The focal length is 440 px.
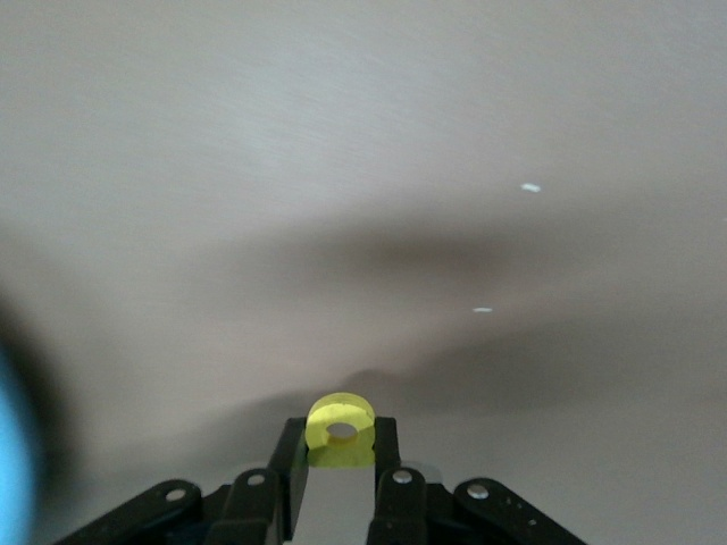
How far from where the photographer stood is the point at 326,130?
16.4cm

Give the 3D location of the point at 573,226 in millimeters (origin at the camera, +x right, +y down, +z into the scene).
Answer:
(80, -20, 169)

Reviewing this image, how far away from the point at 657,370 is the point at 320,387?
14.0 centimetres

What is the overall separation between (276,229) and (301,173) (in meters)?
0.024

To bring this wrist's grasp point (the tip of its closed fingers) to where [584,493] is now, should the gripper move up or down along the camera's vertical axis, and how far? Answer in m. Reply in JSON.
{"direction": "down", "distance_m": 0.033}

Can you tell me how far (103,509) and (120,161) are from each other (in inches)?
6.14

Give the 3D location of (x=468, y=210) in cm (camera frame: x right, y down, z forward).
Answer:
(3.9, -2.6, 16.9)

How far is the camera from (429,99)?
16.1cm

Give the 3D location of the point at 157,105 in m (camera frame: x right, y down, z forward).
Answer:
(-0.079, -0.065, 0.164)

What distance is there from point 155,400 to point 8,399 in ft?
0.164

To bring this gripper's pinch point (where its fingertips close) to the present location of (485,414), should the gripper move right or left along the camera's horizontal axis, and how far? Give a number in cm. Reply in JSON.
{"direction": "right", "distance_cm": 6.1}

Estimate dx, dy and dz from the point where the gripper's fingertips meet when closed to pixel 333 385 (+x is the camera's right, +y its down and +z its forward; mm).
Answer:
(-4, -17, 21)

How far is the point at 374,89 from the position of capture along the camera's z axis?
161mm

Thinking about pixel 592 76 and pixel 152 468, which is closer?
pixel 592 76

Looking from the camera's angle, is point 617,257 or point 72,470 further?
point 72,470

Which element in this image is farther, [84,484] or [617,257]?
[84,484]

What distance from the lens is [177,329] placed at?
18.2cm

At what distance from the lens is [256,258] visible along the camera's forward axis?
0.175m

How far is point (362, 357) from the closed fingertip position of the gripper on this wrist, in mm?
36

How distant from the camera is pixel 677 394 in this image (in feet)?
0.599

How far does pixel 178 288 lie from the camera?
17.8cm

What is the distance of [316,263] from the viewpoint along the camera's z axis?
0.574 ft

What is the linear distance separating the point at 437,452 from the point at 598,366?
0.076m

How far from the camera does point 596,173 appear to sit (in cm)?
16.5

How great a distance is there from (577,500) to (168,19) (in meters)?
0.256
